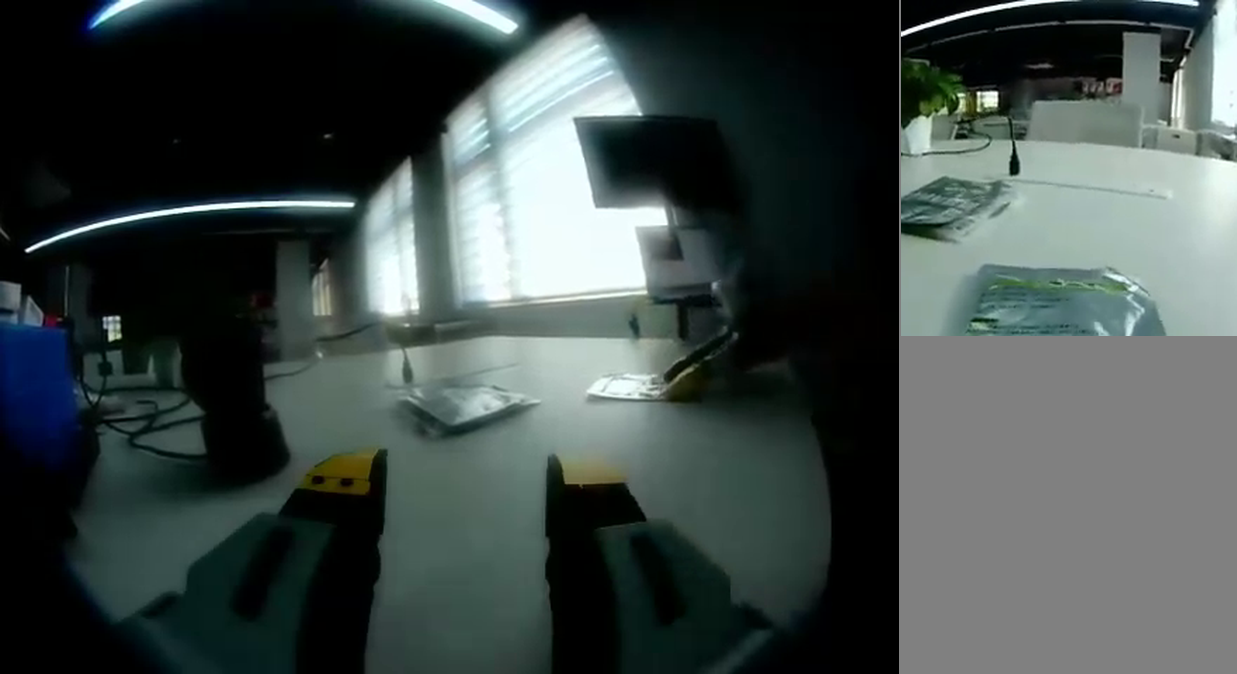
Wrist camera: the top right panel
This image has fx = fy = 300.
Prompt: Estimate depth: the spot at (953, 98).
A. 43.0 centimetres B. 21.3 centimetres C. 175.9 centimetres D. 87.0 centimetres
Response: D

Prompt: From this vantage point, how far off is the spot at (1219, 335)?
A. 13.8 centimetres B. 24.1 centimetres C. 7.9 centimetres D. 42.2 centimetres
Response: A

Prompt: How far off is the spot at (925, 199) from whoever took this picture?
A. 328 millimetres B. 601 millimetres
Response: A

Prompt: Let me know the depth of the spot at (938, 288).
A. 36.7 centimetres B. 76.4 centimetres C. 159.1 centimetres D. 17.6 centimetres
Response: D

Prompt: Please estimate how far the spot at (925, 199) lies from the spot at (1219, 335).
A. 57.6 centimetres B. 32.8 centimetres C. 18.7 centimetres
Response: B

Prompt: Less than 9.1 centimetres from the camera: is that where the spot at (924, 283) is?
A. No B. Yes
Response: A

